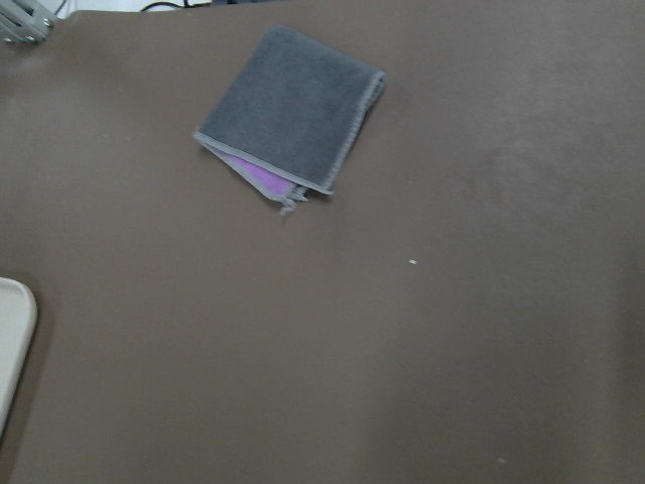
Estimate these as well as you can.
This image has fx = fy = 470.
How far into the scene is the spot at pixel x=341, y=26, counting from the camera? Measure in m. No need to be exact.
0.40 m
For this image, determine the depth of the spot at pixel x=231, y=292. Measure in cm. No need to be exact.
37 cm
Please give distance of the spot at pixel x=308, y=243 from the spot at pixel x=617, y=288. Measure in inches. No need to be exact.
8 in
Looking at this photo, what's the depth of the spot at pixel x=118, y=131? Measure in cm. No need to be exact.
44 cm
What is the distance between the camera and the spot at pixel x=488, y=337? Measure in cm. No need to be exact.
31 cm
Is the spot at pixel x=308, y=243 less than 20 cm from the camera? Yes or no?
no
